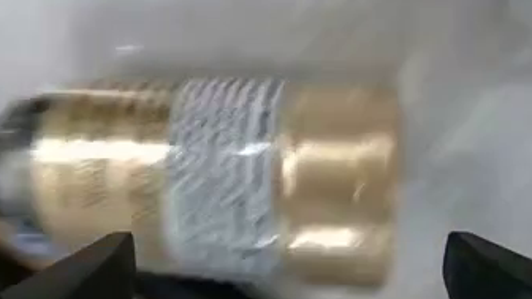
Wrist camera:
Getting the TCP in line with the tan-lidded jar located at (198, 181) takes 0.023m left and 0.009m up.
